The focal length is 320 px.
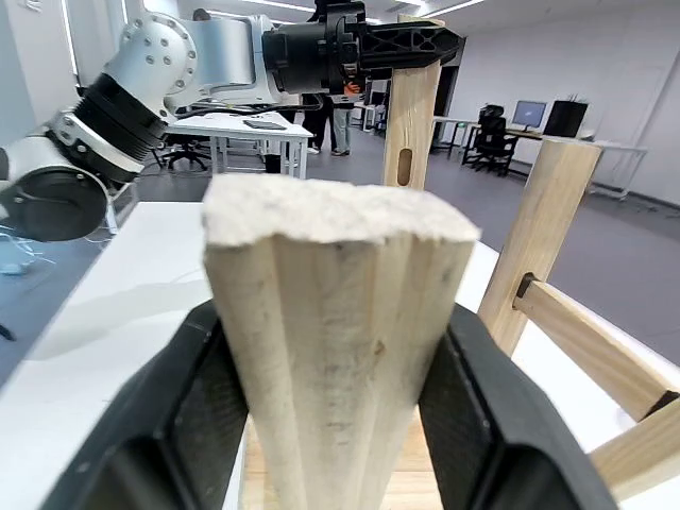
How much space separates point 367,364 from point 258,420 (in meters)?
0.031

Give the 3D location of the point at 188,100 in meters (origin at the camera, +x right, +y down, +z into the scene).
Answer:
(-0.131, -0.152, 0.283)

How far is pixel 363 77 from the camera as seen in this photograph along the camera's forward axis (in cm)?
26.5

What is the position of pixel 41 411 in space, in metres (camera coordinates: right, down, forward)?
(-0.243, 0.113, 0.261)

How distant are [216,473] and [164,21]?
1.045ft

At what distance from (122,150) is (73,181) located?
0.045 meters

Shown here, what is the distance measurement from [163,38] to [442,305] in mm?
304

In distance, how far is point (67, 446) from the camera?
0.239m

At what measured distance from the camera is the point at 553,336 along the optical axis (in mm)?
201

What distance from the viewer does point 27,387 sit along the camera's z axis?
280 millimetres

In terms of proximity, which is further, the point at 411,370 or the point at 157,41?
the point at 157,41

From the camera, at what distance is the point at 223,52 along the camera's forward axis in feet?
0.854

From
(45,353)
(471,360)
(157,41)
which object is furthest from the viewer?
(45,353)

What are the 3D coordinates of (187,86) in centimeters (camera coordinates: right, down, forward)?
(-12.8, -15.9, 27.4)

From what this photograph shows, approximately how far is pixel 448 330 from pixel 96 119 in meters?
0.319

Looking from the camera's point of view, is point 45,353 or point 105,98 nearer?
point 105,98

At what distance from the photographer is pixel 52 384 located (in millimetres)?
285

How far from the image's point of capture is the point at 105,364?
1.015 ft

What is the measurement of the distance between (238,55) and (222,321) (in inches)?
11.04

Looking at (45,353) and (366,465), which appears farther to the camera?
(45,353)

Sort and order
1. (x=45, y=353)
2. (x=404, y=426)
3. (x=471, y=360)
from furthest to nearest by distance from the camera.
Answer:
(x=45, y=353), (x=404, y=426), (x=471, y=360)

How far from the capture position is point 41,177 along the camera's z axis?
24.0cm

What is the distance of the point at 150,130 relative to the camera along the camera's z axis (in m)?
0.275
